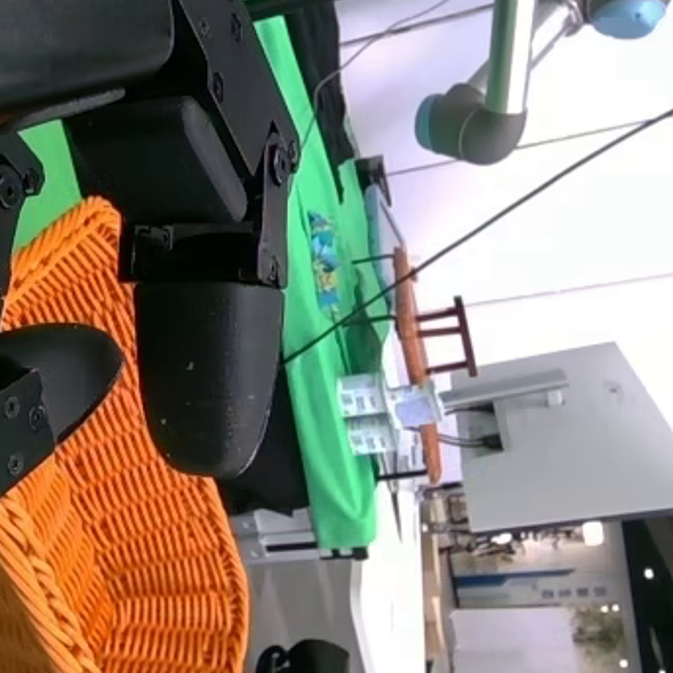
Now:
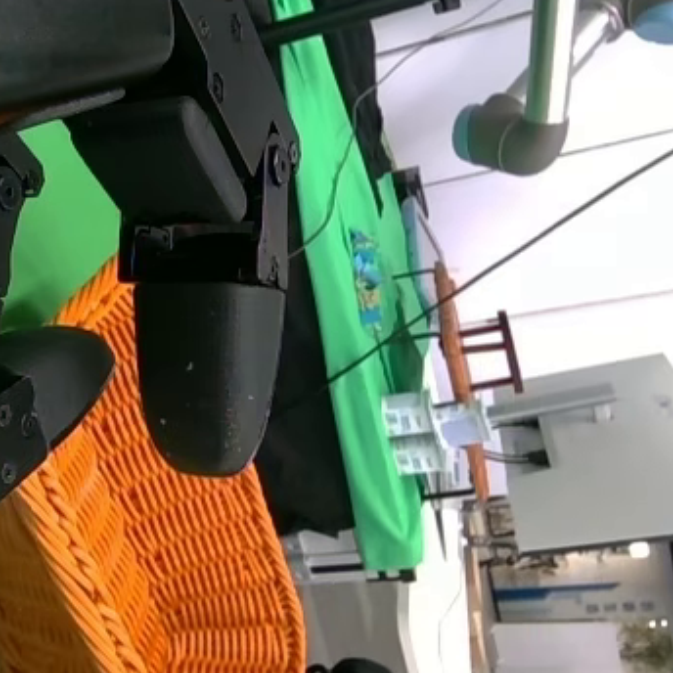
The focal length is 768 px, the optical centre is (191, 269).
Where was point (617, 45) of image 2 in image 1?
[575, 39]
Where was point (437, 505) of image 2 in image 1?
[393, 487]
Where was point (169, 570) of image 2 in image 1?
[114, 537]
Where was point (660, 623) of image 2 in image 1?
[612, 607]
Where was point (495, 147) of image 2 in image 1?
[456, 136]
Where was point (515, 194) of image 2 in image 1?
[471, 180]
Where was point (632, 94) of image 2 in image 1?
[591, 88]
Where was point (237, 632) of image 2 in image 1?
[182, 599]
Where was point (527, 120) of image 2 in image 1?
[487, 110]
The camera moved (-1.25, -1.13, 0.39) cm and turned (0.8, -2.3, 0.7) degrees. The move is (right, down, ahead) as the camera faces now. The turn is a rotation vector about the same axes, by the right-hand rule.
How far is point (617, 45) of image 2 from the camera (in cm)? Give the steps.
In image 1: (575, 39)
Lens distortion: small
Without the rotation = (575, 39) rotated by (-0.8, 2.3, -0.7) degrees = (610, 41)
Parallax in x = 610 - 617 = -7 px, too small to triangulate
Estimated depth: about 174.7 cm
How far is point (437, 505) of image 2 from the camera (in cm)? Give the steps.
In image 1: (393, 487)
Lens distortion: small
Without the rotation = (393, 487) rotated by (-0.8, 2.3, -0.7) degrees = (430, 499)
Parallax in x = 430 - 437 = -7 px, too small to triangulate
Estimated depth: about 135.2 cm
